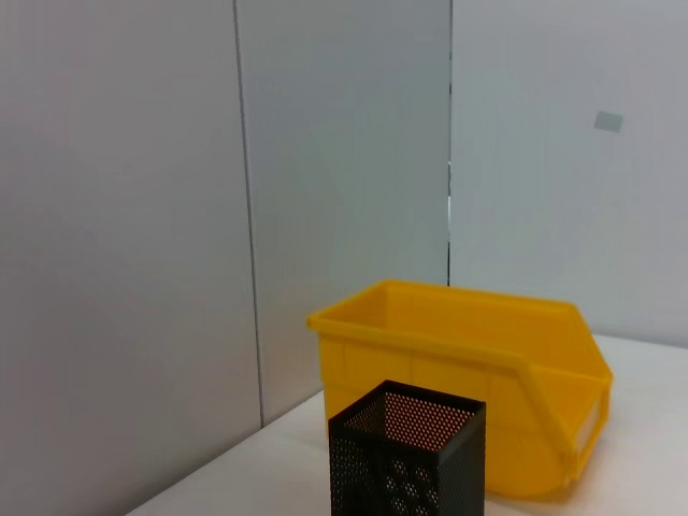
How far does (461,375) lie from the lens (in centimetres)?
48.2

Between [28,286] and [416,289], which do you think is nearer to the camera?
[28,286]

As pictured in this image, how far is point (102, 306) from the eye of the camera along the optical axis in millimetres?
463

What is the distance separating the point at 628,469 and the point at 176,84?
1.535 ft

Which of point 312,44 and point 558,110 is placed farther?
point 558,110

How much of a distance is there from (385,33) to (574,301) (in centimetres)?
42.2

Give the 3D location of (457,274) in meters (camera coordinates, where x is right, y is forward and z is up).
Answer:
(0.174, 0.948, -0.020)

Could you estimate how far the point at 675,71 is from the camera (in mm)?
751

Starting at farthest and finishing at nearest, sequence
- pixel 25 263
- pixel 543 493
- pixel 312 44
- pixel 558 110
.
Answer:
pixel 558 110
pixel 312 44
pixel 543 493
pixel 25 263

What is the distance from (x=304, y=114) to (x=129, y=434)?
1.078 feet

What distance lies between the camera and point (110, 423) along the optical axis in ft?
1.569

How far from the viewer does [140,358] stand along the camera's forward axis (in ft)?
1.624

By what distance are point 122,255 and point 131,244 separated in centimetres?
1.1

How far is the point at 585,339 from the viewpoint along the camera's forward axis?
56.0 cm

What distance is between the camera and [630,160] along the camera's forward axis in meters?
0.796

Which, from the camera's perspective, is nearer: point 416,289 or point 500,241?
point 416,289

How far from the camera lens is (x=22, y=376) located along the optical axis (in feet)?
1.376

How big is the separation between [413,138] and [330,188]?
192mm

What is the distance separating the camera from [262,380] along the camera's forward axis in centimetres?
61.6

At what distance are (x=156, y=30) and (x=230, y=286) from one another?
0.213 meters

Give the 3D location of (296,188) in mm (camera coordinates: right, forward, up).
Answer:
(-39, 631, 70)

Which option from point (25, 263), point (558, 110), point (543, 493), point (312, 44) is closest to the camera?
point (25, 263)

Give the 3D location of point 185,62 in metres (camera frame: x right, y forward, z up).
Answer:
(-0.115, 0.501, 0.151)
